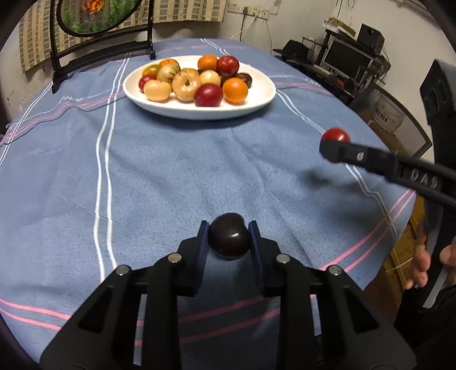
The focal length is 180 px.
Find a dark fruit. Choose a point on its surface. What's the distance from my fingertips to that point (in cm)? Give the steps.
Where the fingertips would meet: at (227, 226), depth ≈ 13.1 cm
Dark fruit: at (229, 236), depth ≈ 10.9 cm
Ahead = object depth − fingertip depth = 10.9 − 13.1 = -2.2 cm
Right of the fingertips ≈ 0.2 cm
Down from the fingertips ≈ 0.1 cm
Straight-line distance = √(ahead² + right² + down²) = √((-2.2)² + 0.2² + 0.1²) = 2.2 cm
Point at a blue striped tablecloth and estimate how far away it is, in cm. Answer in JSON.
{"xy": [171, 176], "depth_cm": 16.0}
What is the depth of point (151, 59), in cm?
39.8
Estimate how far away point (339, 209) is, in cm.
16.3
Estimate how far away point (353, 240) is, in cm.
13.7
